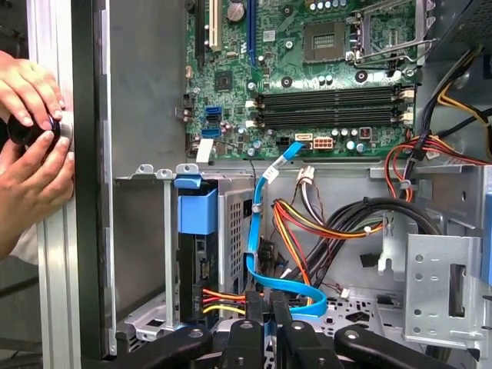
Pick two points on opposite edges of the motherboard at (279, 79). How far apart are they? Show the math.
True size: about 24.1 cm
Endpoints: (187, 79), (414, 79)
Size in pixels = 414 - 187 = 227 px
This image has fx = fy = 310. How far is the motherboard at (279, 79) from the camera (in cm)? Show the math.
Depth = focal length * true size / size in pixels = 310 * 24.1 / 227 = 32.9 cm
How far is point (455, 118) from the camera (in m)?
0.287
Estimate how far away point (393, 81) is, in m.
0.293
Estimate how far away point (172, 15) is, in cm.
33.3
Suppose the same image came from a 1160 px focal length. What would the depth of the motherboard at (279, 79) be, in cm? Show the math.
Depth = focal length * true size / size in pixels = 1160 * 24.1 / 227 = 123.2 cm
